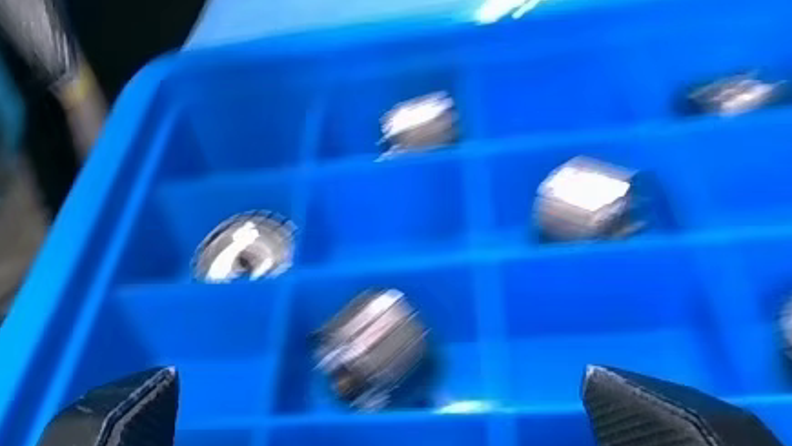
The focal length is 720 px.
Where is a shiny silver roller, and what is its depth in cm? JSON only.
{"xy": [252, 244], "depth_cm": 21.8}
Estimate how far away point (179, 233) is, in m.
0.239
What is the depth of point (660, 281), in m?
0.183
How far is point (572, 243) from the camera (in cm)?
20.2
